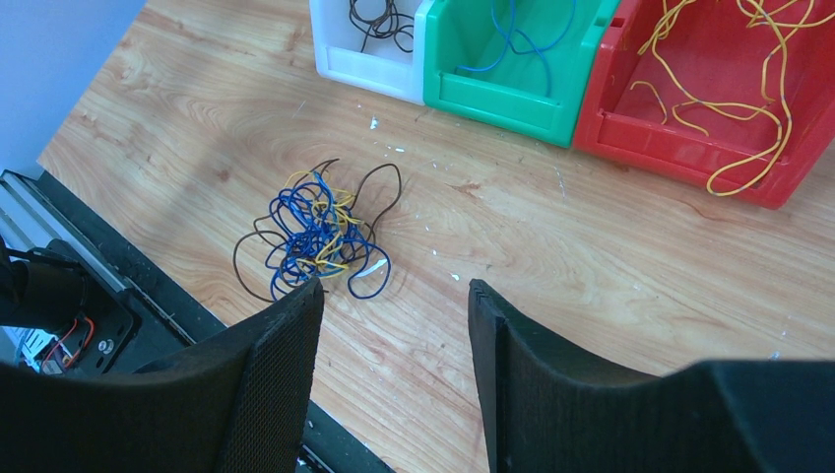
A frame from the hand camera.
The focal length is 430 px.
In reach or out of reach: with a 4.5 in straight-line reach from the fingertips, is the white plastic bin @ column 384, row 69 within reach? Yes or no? no
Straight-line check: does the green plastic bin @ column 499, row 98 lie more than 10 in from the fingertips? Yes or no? no
